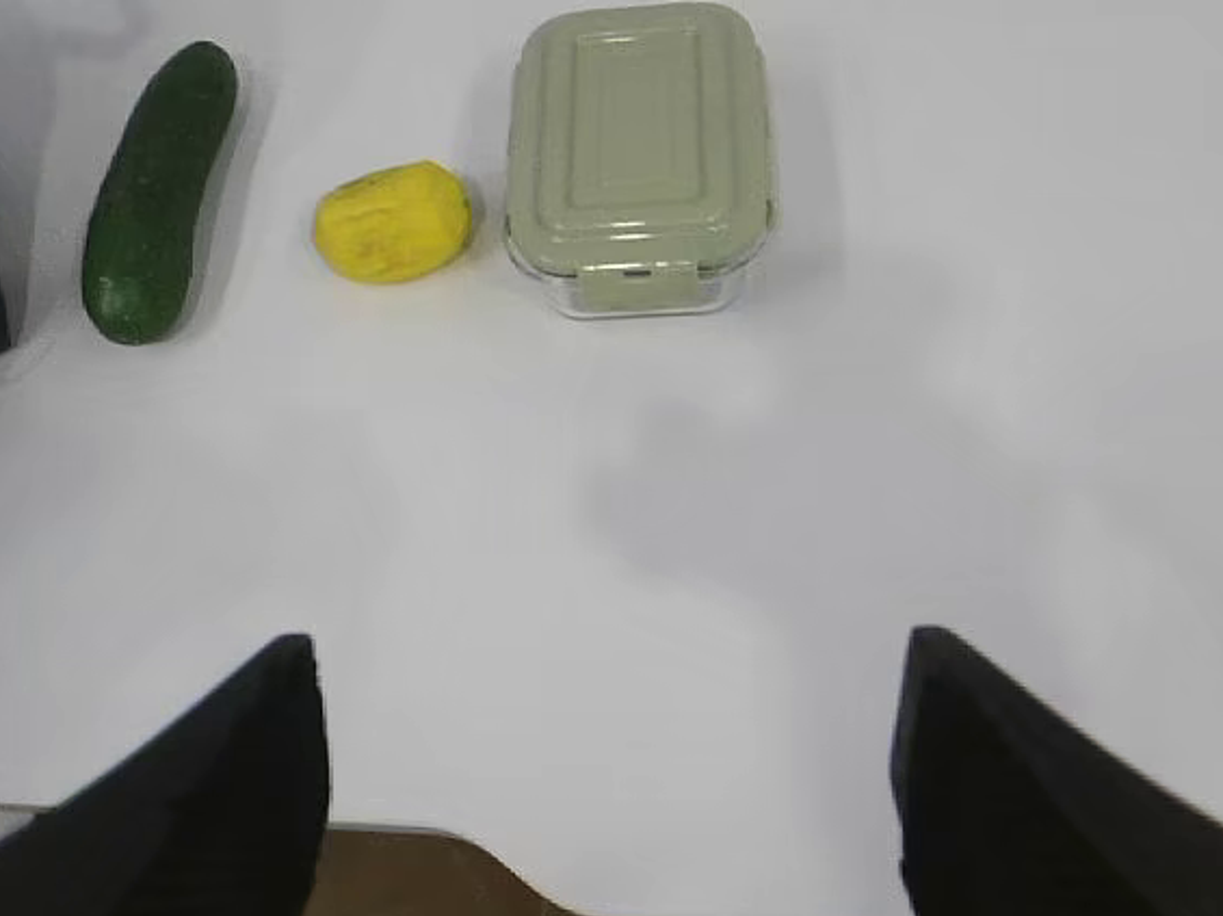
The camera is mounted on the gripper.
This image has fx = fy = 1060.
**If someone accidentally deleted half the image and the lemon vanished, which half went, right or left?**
Left

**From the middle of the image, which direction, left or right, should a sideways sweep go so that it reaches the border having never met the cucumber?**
Right

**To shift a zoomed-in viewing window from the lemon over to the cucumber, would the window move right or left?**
Left

